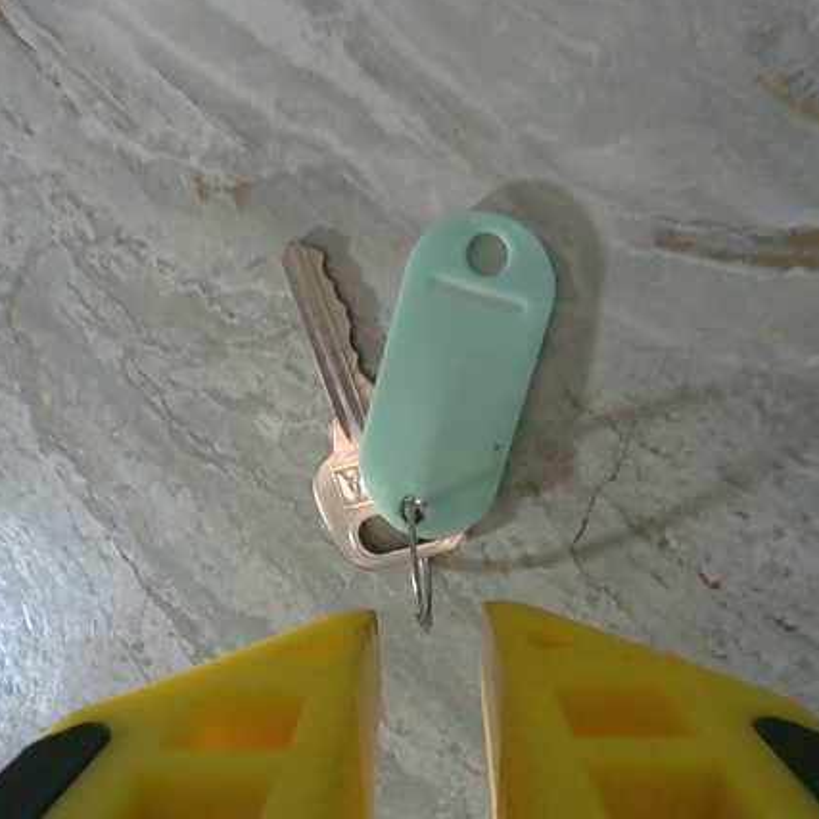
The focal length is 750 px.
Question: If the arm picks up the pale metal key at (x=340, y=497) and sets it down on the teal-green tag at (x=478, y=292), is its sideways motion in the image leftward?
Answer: no

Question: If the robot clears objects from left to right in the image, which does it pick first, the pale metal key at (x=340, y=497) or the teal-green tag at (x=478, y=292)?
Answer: the pale metal key

